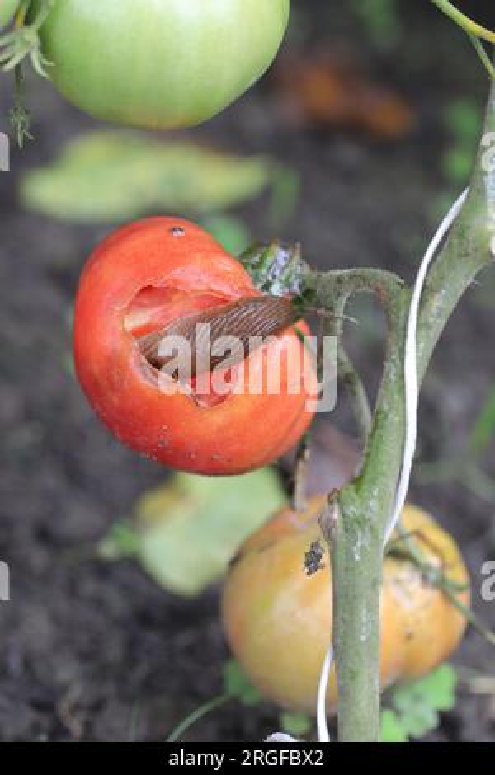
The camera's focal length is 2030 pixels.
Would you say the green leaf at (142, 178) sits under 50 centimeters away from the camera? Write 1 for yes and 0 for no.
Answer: 0
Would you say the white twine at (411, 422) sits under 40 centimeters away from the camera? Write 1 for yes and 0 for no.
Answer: 0
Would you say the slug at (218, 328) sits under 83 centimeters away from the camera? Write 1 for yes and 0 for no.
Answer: 1
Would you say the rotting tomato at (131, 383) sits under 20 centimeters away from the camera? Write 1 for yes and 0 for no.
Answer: 0
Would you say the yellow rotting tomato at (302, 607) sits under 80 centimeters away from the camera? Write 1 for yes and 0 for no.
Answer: 1
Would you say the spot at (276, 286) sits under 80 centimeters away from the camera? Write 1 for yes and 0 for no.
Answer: 1
